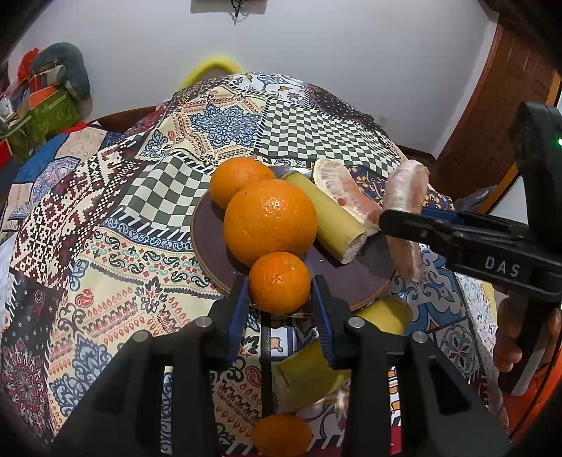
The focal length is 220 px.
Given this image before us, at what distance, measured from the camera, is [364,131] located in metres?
0.436

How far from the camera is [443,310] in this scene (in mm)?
160

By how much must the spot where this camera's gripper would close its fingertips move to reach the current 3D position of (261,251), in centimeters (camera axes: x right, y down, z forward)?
(-1.2, -1.9, 0.6)

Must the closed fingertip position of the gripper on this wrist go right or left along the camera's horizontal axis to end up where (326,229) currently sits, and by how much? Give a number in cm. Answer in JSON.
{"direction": "right", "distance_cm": 3.7}

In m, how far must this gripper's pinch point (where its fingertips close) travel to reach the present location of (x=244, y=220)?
0.045

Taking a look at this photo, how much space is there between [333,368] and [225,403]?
89mm

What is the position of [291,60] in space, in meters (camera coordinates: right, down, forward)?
(0.058, -1.013, 1.033)

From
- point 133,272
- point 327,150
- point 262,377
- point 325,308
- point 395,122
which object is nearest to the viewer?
point 325,308

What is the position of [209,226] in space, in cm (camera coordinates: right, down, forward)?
(-6.3, 0.0, 18.1)

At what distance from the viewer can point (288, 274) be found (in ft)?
0.366

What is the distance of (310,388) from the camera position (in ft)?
0.314

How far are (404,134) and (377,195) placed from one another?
1860 millimetres

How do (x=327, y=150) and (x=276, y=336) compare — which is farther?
(x=327, y=150)

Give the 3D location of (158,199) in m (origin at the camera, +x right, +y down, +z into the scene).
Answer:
(-0.123, -0.028, 0.190)

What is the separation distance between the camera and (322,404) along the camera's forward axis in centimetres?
10.8

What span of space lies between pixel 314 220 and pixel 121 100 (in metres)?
1.552

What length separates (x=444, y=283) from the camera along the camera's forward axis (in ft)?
0.594

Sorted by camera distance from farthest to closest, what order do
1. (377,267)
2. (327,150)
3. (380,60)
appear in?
(380,60) > (327,150) > (377,267)

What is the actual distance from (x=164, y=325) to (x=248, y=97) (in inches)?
16.52

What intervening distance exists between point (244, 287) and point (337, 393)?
0.104 meters

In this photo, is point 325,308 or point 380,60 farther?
point 380,60

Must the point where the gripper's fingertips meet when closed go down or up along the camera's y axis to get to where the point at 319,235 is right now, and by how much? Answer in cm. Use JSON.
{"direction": "up", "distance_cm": 2.7}

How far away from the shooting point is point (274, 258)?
118mm

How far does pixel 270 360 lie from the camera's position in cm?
12.7

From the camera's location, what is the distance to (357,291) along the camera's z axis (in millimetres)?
151

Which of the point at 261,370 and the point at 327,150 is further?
the point at 327,150

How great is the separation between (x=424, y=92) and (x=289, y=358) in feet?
6.645
